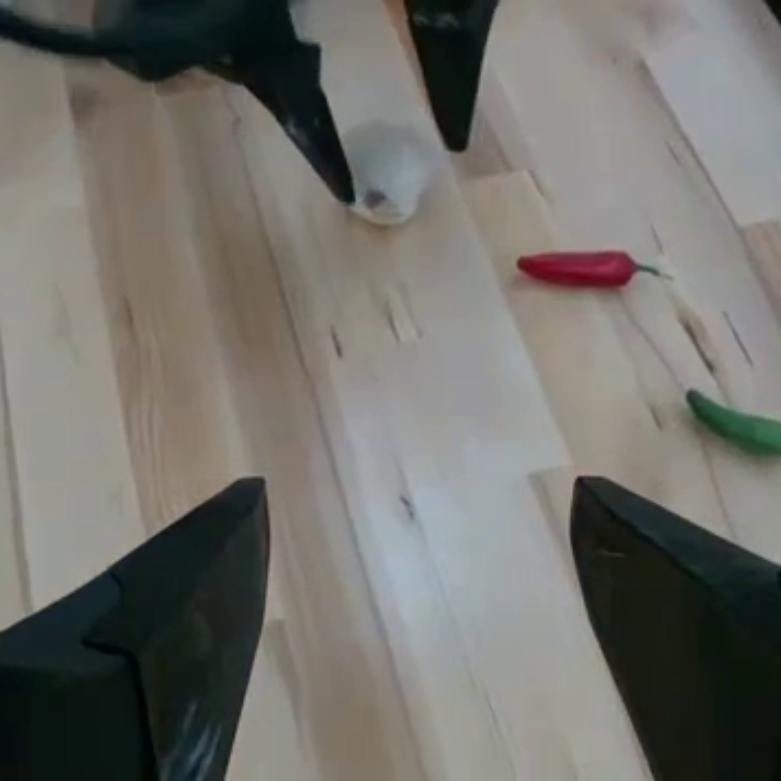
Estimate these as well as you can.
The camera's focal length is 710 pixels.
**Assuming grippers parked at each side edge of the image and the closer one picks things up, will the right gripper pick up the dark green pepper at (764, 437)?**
yes

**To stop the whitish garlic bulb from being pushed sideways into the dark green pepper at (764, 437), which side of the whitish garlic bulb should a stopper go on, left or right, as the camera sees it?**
right

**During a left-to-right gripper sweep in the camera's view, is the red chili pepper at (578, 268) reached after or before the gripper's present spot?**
after

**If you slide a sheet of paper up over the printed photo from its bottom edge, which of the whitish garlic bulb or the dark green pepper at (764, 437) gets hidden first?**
the dark green pepper

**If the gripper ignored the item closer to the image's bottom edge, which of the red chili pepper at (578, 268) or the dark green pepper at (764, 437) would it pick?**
the red chili pepper

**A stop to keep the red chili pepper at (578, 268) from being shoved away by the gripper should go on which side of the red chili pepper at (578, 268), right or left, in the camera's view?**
right

